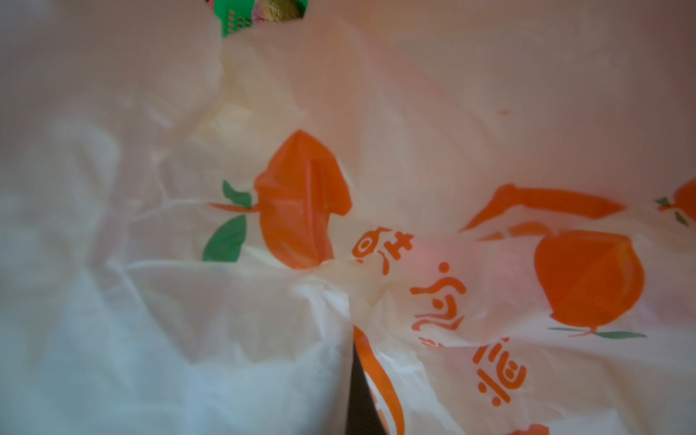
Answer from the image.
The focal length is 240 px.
The z-distance from the camera to the point at (345, 329) is 10.1 centimeters.
The z-distance from the camera to the point at (374, 410) is 6.2 centimeters.
The z-distance from the camera to the point at (344, 364) is 7.8 centimeters.
The z-distance from the camera to the point at (315, 414) is 6.8 centimeters.
